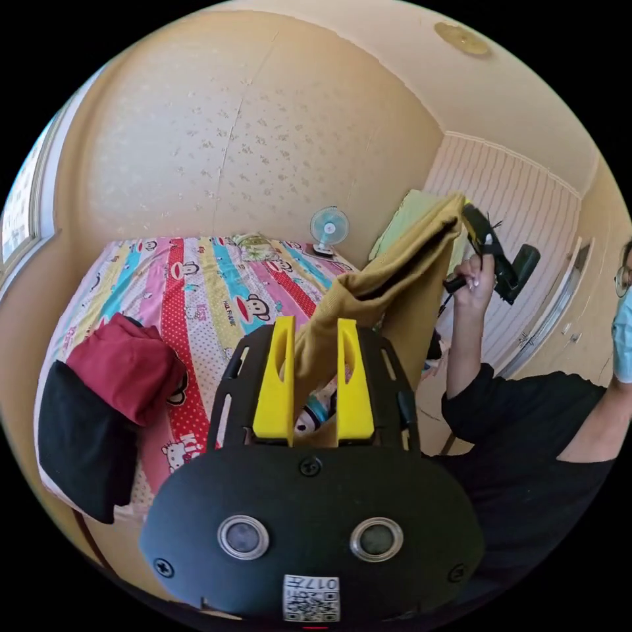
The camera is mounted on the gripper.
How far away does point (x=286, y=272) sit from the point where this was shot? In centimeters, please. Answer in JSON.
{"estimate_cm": 119}
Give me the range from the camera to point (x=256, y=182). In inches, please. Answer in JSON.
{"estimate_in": 47}
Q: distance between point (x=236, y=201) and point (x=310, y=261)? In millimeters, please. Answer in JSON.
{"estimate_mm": 802}
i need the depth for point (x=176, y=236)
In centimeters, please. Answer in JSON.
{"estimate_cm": 111}
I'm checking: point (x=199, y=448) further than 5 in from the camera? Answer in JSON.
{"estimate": true}
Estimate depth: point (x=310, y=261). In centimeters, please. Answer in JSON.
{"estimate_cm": 147}
